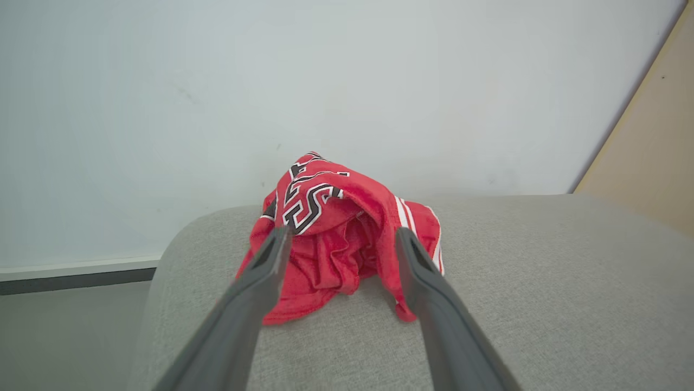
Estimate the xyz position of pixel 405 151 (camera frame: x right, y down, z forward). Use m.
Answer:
(0.156, -0.172, 0.688)

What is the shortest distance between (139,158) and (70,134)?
0.104 metres

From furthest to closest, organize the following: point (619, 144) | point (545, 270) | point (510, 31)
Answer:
point (619, 144) > point (510, 31) > point (545, 270)

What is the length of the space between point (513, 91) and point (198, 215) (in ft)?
2.817

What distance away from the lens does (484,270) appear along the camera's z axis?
294 millimetres

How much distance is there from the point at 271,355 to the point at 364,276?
10.4cm

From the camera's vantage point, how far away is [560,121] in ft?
2.713

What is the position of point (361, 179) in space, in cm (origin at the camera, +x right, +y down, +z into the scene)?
(1.3, -3.2, 22.3)

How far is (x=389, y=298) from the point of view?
242 mm

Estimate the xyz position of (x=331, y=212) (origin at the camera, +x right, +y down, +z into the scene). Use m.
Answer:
(-0.012, -0.004, 0.213)

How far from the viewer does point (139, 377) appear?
197 millimetres

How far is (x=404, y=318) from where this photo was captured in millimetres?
218

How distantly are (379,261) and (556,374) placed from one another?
0.530ft

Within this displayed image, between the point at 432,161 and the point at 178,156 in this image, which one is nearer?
the point at 178,156

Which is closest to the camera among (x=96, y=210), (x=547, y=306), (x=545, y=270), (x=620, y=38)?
(x=547, y=306)

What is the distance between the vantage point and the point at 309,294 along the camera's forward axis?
213 mm

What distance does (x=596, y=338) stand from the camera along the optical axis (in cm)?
22.6

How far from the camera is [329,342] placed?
0.203m

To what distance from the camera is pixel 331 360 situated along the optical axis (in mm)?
192

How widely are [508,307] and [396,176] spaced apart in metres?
0.516

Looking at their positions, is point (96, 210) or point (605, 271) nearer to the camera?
point (605, 271)

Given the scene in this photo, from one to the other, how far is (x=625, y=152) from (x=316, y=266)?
123.5cm
